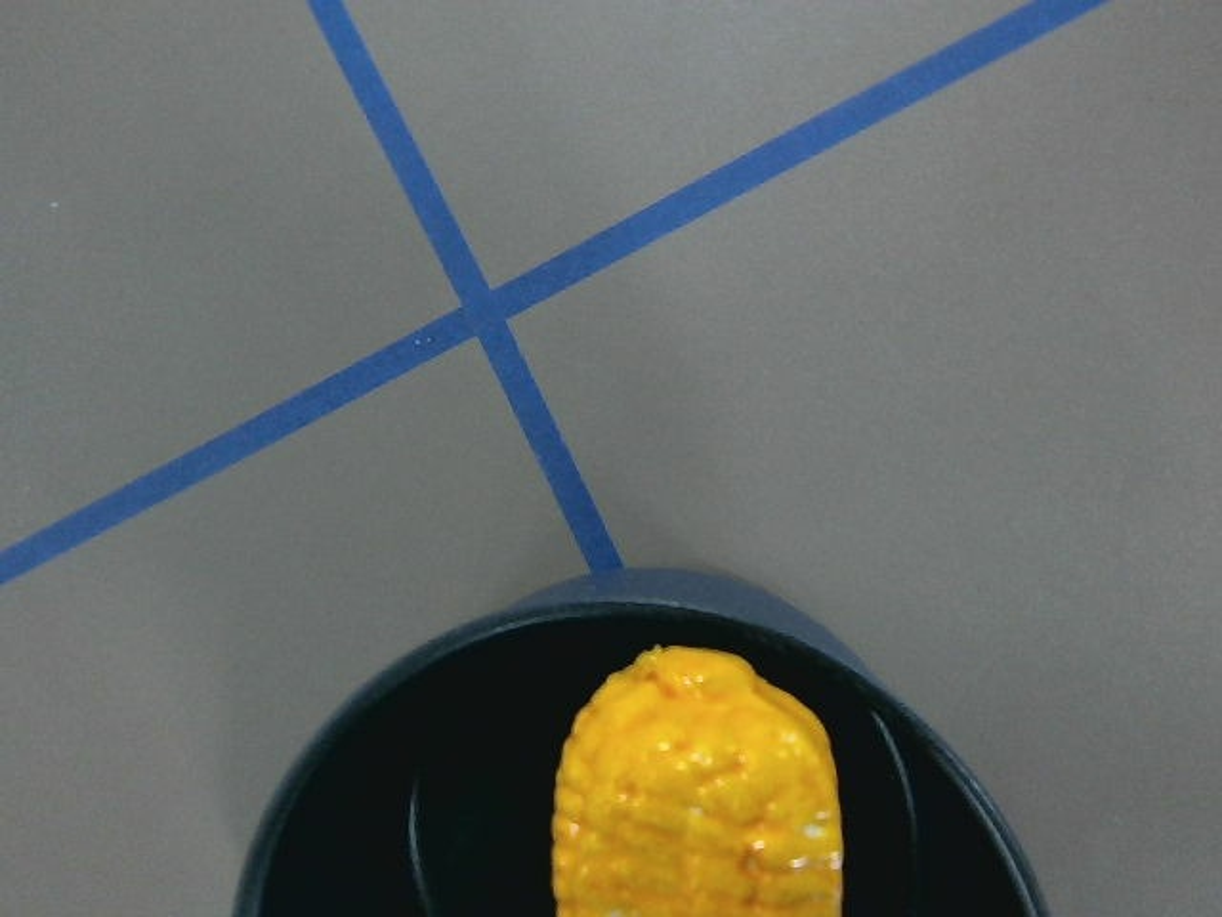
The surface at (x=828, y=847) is 4.1 inches above the table.
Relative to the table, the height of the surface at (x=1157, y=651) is 0.0 inches.
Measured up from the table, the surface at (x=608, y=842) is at 4.1 inches.
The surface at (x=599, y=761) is 4.0 inches above the table.
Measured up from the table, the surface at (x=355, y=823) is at 1.7 inches.
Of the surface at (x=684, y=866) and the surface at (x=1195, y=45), the surface at (x=684, y=866) is higher.
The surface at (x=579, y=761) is 3.9 inches above the table.
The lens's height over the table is 10.4 inches.
